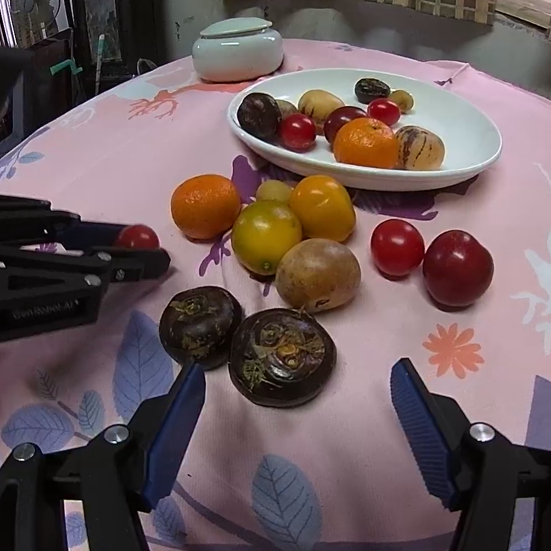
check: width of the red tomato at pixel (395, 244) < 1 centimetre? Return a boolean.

false

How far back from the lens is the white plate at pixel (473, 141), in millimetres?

280 millimetres

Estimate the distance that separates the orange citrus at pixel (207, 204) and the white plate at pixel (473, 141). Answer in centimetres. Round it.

25 centimetres

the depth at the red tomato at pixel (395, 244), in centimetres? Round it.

18 centimetres

